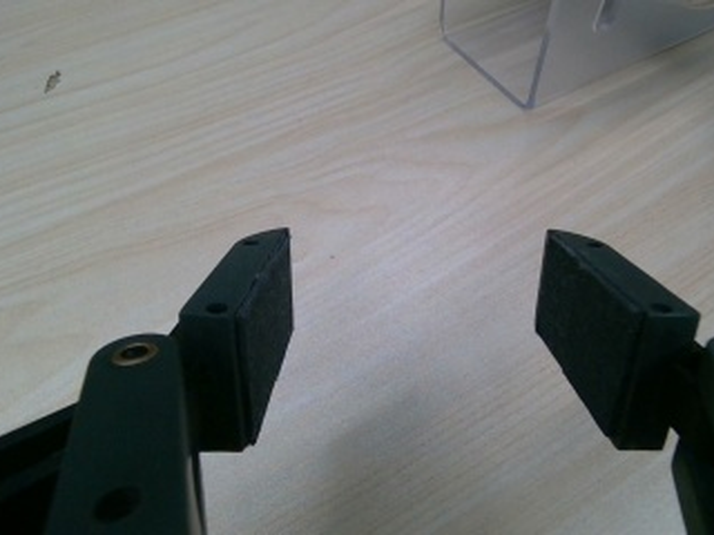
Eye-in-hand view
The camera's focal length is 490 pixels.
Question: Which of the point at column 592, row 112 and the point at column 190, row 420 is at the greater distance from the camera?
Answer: The point at column 592, row 112 is the more distant one.

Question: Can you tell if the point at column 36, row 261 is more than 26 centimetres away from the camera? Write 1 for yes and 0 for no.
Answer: 0

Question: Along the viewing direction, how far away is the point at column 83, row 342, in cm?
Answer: I'd estimate 15.5 centimetres.

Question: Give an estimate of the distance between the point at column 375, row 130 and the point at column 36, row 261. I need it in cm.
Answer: Straight line: 13.3 centimetres.

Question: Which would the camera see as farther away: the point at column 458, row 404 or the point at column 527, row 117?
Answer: The point at column 527, row 117.

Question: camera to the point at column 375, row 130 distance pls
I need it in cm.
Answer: Depth: 19.8 centimetres.

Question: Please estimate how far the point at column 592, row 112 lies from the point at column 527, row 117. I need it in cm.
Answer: Just about 2.7 centimetres.

